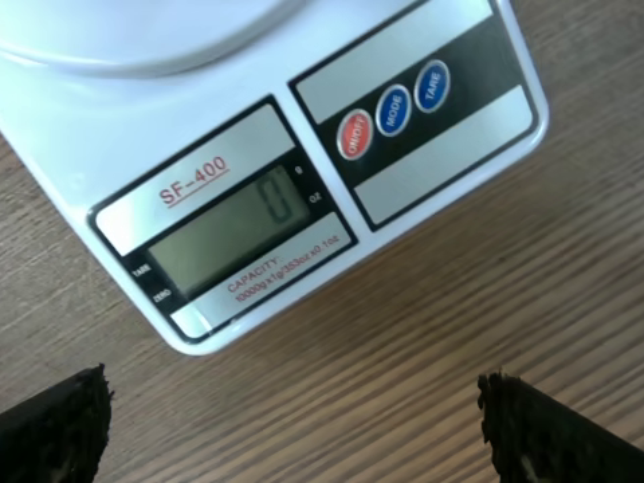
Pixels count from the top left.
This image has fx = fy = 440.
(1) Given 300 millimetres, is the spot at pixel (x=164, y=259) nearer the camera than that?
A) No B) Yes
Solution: B) Yes
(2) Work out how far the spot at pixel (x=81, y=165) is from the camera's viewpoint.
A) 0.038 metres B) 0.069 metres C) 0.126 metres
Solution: C) 0.126 metres
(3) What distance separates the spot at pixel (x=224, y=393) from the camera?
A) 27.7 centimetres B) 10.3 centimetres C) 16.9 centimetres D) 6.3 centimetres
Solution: C) 16.9 centimetres
